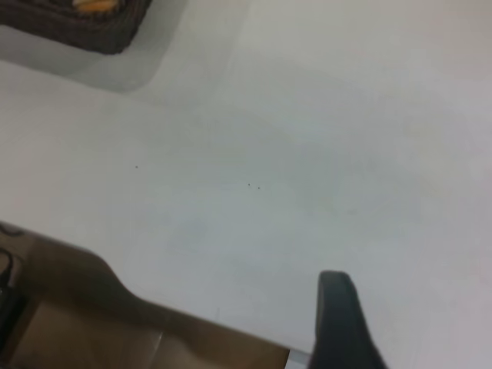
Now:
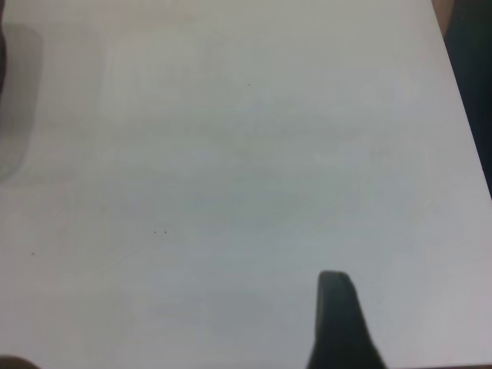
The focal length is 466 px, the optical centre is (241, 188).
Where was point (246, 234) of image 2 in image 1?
[335, 215]
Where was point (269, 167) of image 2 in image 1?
[379, 156]
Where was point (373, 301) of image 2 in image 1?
[445, 324]
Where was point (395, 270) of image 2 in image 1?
[477, 302]
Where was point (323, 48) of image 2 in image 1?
[476, 50]
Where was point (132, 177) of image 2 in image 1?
[243, 124]
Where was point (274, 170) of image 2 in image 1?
[384, 160]
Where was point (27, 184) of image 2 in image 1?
[146, 100]
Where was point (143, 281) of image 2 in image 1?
[224, 225]
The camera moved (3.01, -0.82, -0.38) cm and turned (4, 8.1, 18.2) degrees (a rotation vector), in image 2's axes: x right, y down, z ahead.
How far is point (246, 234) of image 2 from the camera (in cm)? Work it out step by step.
In image 1: (335, 215)
Lens distortion: small
Corrected for the turn = (335, 215) rotated by (-4, -8.1, -18.2) degrees = (278, 226)
Disparity in x = 278 - 246 = 32 px
Pixels from centre = 278 - 241 = 37 px
Depth = (focal length * move right - pixels from centre * move ahead) / disparity = (466 * 3.01 - 37 * (-0.38)) / 32 = (1402.66 - (-14.06)) / 32 = 1416.72 / 32 = 44.3 cm
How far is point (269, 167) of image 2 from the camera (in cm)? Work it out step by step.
In image 1: (379, 156)
Lens distortion: small
Corrected for the turn = (379, 156) rotated by (-4, -8.1, -18.2) degrees = (299, 159)
Disparity in x = 299 - 269 = 30 px
Pixels from centre = 299 - 241 = 58 px
Depth = (focal length * move right - pixels from centre * move ahead) / disparity = (466 * 3.01 - 58 * (-0.38)) / 30 = (1402.66 - (-22.04)) / 30 = 1424.7 / 30 = 47.5 cm
